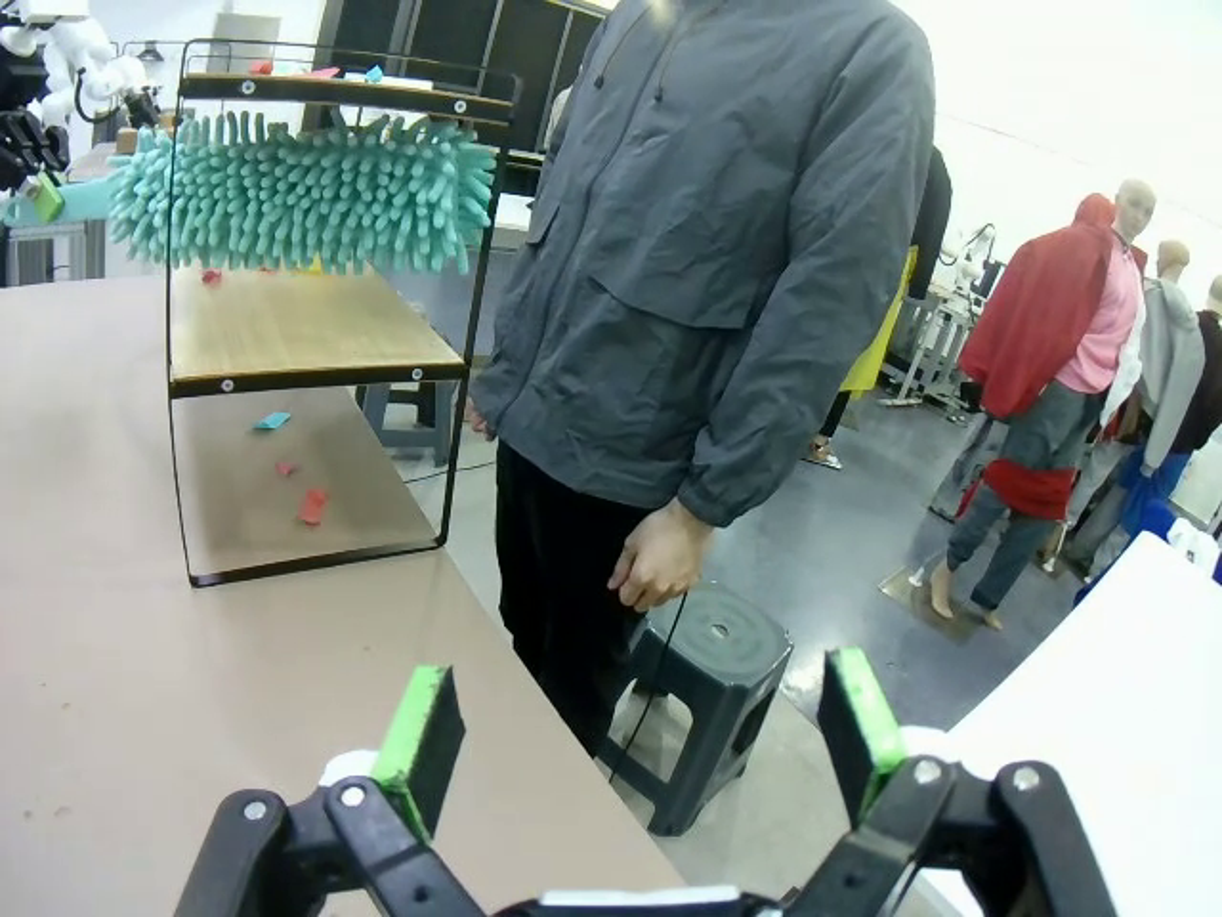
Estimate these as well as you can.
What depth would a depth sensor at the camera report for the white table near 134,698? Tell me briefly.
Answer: Somewhere near 13 inches.
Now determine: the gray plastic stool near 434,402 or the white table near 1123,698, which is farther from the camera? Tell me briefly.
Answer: The gray plastic stool.
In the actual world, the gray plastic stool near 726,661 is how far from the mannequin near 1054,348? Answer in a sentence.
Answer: I get 60 inches.
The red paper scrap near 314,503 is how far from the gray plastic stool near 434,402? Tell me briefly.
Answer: About 77 inches.
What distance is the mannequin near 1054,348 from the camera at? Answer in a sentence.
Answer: It's about 72 inches away.
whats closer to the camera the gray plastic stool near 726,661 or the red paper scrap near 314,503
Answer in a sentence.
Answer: I'd say the red paper scrap.
